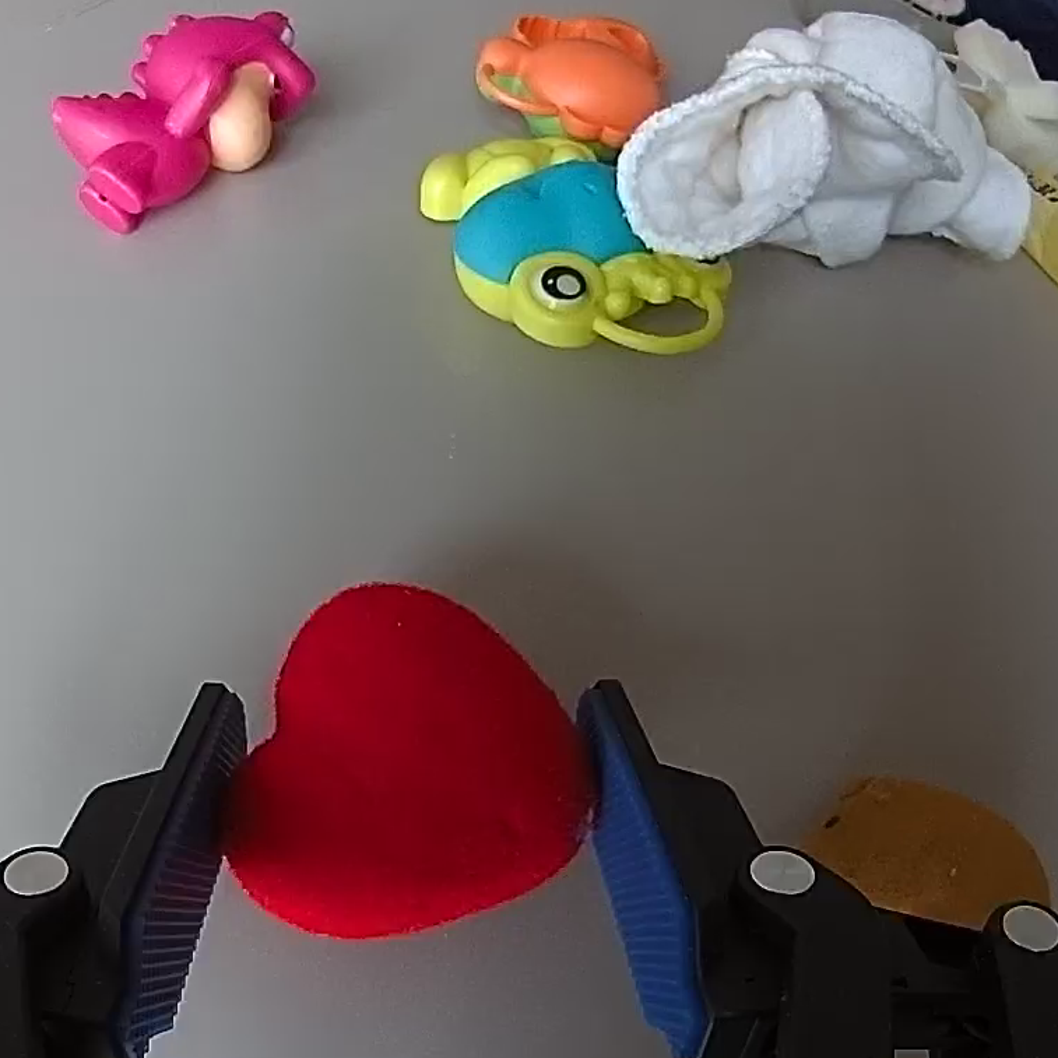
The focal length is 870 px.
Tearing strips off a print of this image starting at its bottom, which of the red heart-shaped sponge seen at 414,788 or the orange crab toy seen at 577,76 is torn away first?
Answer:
The red heart-shaped sponge
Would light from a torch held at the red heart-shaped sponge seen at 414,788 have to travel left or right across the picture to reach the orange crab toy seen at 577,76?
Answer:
Right
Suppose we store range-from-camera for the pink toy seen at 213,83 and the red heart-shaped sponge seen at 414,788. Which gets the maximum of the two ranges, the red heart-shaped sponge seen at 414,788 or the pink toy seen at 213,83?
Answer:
The pink toy
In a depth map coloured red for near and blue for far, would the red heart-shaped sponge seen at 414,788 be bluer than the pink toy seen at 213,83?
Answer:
No
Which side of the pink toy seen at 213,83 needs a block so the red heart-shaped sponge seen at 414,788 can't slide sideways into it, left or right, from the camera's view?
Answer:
Right
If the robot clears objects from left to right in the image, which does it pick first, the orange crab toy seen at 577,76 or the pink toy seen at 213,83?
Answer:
The pink toy
